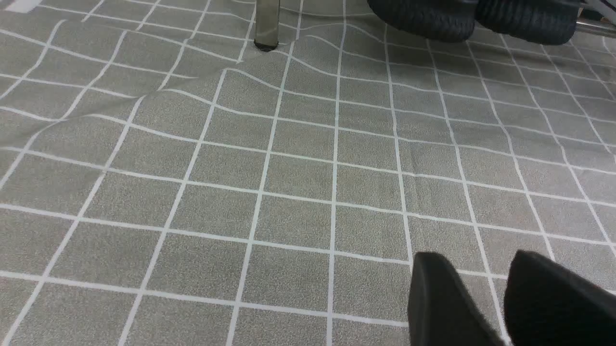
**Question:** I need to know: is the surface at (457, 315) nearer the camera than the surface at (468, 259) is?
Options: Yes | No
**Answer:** Yes

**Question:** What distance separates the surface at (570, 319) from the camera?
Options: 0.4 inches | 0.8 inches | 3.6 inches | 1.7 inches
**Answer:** 3.6 inches

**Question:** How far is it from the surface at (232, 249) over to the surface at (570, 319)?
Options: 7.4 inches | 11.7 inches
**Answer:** 7.4 inches

